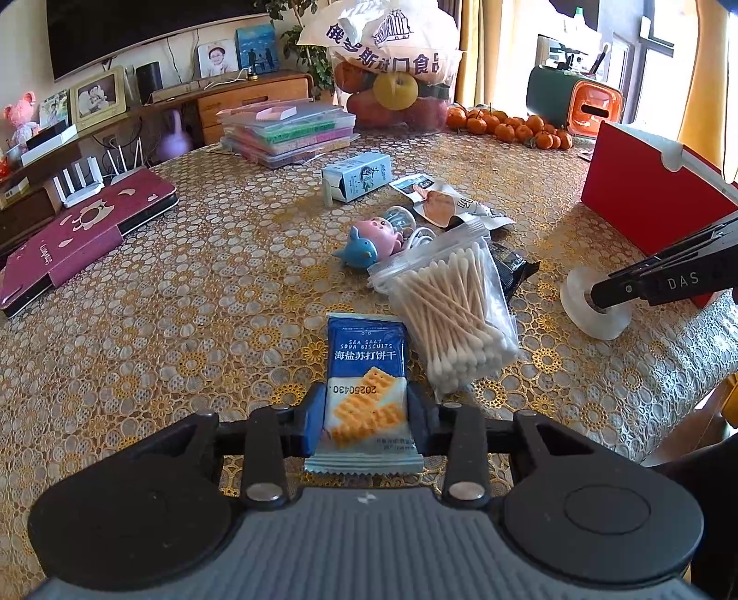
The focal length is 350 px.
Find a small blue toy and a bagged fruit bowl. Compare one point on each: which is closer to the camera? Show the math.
Small blue toy: at (360, 253), depth ≈ 22.6 cm
Bagged fruit bowl: at (395, 69), depth ≈ 41.0 cm
Depths: 22.6 < 41.0
Closer: small blue toy
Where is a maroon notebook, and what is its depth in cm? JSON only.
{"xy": [86, 232], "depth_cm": 28.0}
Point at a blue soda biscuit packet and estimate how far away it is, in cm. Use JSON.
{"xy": [367, 436], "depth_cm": 13.5}
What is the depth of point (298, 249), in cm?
27.0
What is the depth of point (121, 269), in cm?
26.0
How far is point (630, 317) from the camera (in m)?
0.194
